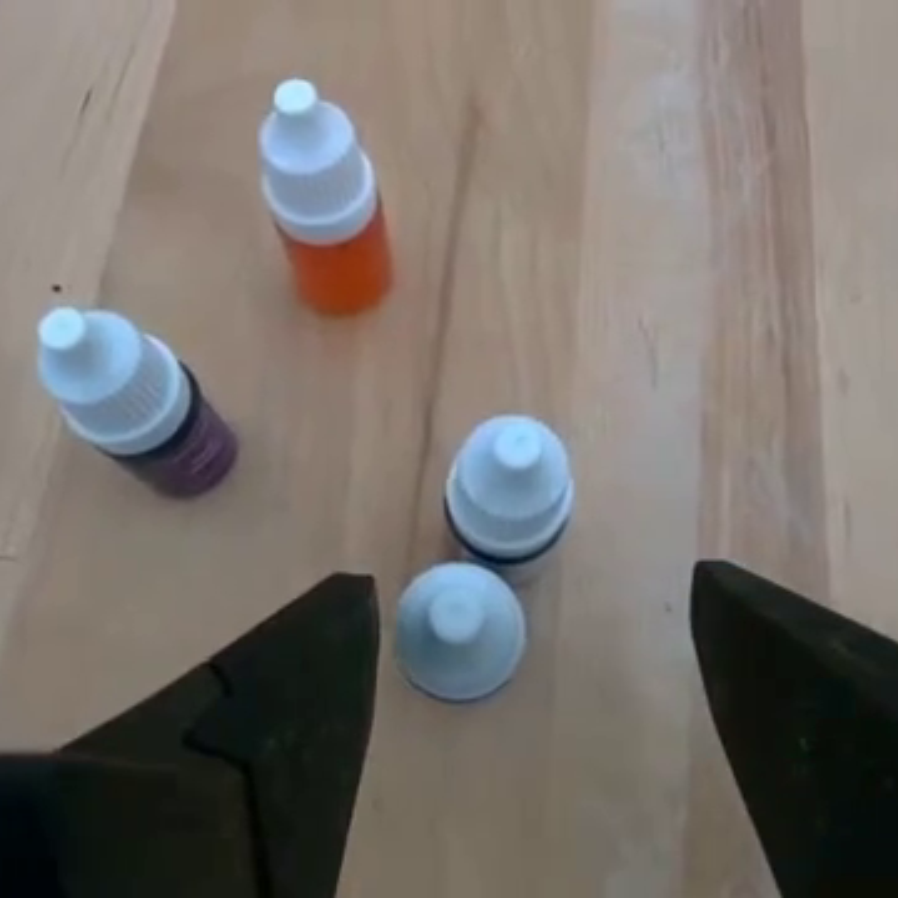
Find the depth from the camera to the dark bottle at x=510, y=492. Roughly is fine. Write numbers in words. one hundred four millimetres
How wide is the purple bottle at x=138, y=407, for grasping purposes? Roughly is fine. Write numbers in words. seventeen millimetres
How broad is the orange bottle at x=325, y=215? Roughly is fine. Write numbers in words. seventeen millimetres
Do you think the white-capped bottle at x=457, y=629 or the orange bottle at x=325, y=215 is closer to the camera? the white-capped bottle
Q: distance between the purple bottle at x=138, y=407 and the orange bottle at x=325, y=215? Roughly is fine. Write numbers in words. forty-two millimetres
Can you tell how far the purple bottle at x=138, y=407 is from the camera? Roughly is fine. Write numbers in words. one hundred fourteen millimetres
